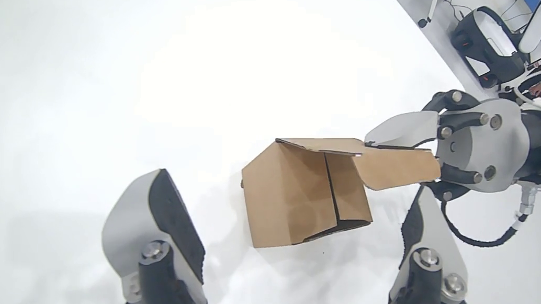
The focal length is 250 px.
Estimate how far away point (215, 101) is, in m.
0.266
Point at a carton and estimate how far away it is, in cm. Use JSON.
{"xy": [294, 205], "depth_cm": 18.7}
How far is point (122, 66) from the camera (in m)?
0.227
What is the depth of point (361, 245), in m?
0.307
